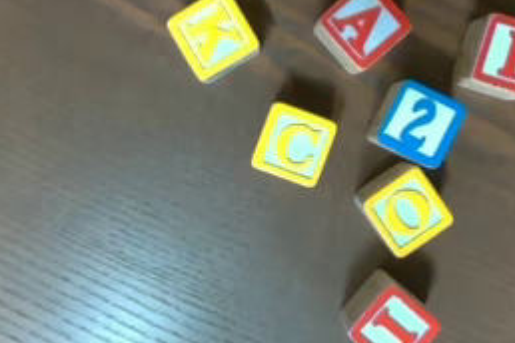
Query: Turn the picture a quarter turn counterclockwise: would the blue-lettered cube at (418, 122) be above or below the yellow block at (214, 36)?
Result: Above.
Query: Scanning the photo from the right edge inward, does the yellow block at (214, 36) show up earlier than the blue-lettered cube at (418, 122)?
Result: No.
Query: Tearing strips off a print of this image starting at its top, which of the yellow block at (214, 36) or the blue-lettered cube at (418, 122) is torn away first?
Result: The yellow block.
